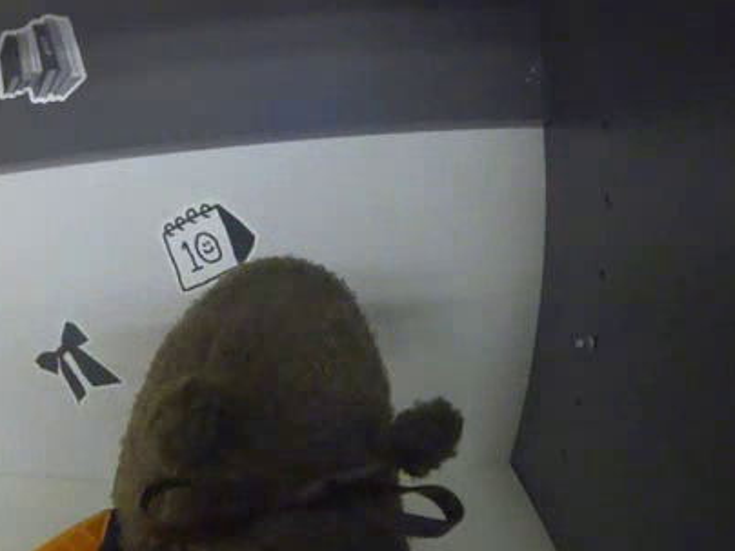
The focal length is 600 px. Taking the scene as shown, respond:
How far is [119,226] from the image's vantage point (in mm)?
254

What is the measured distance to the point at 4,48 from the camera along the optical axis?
0.21 metres

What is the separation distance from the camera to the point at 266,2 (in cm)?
23.7

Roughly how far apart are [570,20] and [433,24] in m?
0.07

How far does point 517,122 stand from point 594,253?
8.3 cm

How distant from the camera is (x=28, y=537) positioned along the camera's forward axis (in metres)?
0.24

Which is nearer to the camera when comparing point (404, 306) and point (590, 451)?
point (590, 451)

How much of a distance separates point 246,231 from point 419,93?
11.2 cm

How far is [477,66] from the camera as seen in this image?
0.27m

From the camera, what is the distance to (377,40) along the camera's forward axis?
0.25 m

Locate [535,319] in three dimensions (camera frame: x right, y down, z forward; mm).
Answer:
(95, 26, 310)

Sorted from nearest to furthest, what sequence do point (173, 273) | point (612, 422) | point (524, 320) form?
point (612, 422), point (173, 273), point (524, 320)

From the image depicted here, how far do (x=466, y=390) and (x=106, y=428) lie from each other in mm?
202

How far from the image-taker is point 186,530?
0.10 m

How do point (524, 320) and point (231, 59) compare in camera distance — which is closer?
point (231, 59)

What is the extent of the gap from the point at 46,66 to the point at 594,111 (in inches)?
9.76

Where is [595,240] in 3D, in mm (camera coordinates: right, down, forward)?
(103, -16, 240)

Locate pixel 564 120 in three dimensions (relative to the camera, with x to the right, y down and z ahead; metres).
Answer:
(0.098, -0.077, 0.253)

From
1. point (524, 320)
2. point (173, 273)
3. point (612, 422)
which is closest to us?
point (612, 422)

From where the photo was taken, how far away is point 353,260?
0.28 meters

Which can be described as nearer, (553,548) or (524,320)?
(553,548)

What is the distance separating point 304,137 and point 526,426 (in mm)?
215

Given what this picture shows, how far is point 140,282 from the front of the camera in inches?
10.40
